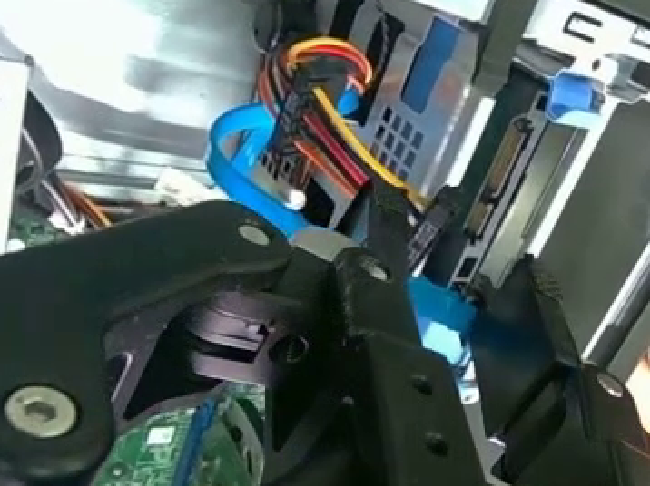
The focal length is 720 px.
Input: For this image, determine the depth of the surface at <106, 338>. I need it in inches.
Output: 3.2 in.
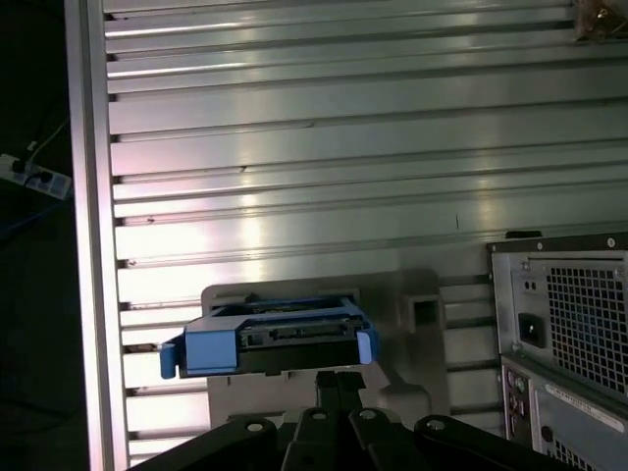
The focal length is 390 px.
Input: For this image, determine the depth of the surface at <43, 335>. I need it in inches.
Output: 46.3 in.
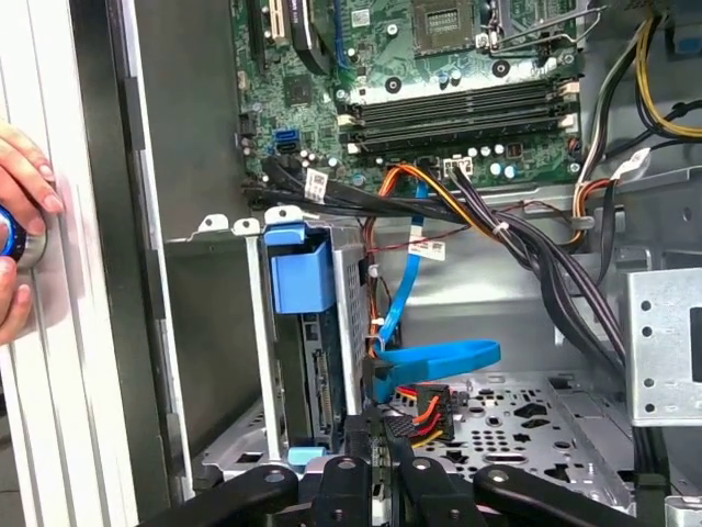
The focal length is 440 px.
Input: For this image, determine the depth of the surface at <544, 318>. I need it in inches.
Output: 12.8 in.
